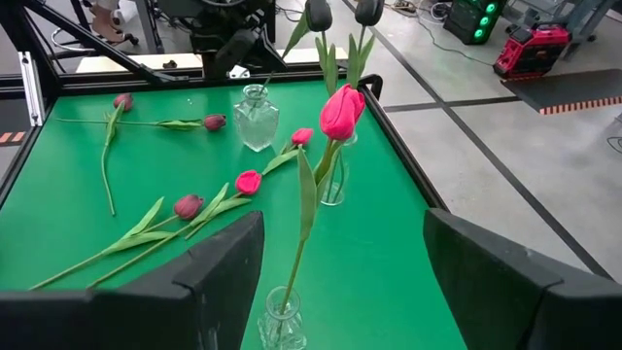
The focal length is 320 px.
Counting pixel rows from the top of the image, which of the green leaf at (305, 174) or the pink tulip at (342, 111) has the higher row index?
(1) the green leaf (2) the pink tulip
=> (1) the green leaf
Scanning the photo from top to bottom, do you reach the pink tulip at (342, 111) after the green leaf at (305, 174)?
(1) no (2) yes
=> (1) no
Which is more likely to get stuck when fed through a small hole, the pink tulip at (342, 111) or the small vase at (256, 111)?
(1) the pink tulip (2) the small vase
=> (2) the small vase
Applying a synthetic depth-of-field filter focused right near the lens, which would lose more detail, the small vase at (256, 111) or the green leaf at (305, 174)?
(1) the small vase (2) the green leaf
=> (1) the small vase
